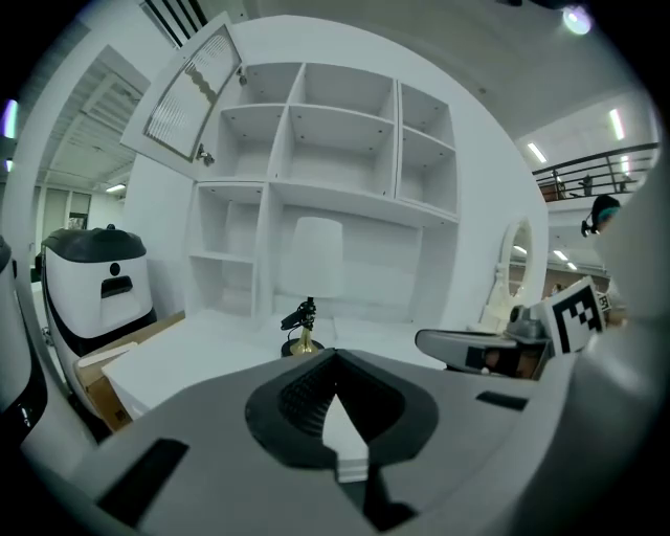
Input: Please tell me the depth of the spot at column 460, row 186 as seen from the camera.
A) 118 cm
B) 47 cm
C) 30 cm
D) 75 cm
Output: B) 47 cm
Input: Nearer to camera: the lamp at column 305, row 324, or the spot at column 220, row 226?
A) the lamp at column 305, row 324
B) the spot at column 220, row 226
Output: A) the lamp at column 305, row 324
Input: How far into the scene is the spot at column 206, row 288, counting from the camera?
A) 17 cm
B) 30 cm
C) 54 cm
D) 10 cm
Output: C) 54 cm
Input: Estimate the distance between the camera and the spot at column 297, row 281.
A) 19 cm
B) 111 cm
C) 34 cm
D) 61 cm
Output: C) 34 cm
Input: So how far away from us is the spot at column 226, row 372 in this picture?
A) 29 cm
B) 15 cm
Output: A) 29 cm
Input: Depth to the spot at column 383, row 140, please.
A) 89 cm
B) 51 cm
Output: B) 51 cm
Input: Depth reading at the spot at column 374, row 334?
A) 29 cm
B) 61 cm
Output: B) 61 cm
